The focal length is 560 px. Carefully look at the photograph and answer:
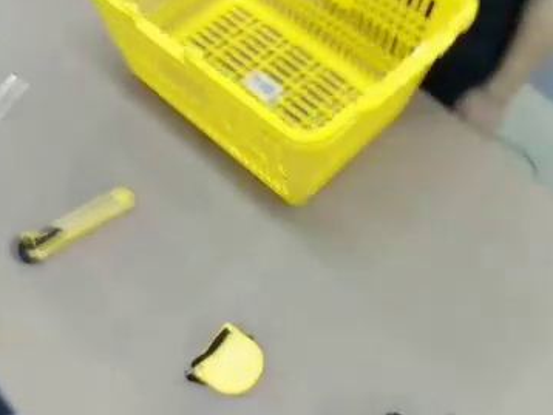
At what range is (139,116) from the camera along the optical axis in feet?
2.155

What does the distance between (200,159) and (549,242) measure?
41.0 cm

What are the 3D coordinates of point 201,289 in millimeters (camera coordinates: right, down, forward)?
(-76, 83, 561)

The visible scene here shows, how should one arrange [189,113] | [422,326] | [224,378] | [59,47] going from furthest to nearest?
[59,47] → [189,113] → [422,326] → [224,378]

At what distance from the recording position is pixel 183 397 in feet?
1.673

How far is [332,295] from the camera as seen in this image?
1.828 ft

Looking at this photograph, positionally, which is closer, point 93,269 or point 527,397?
point 527,397

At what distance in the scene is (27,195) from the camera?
1.999 ft

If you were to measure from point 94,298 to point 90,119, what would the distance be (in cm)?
23.0

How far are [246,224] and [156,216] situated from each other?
9.8cm

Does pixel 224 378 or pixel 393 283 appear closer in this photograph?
pixel 224 378

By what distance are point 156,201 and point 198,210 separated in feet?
0.159

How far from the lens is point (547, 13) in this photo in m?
0.687

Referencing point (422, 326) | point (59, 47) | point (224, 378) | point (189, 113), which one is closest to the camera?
point (224, 378)

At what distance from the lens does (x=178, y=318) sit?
0.546 metres

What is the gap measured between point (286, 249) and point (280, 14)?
1.054ft

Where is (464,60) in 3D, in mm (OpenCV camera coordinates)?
(277, -222, 783)

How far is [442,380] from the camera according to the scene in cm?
51.6

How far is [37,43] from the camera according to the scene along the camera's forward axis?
2.352 feet

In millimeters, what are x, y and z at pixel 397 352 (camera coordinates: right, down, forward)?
(120, 142, 530)

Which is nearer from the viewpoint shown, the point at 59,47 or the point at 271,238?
the point at 271,238

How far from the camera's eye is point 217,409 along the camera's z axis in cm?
50.5

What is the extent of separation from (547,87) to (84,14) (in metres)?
1.733
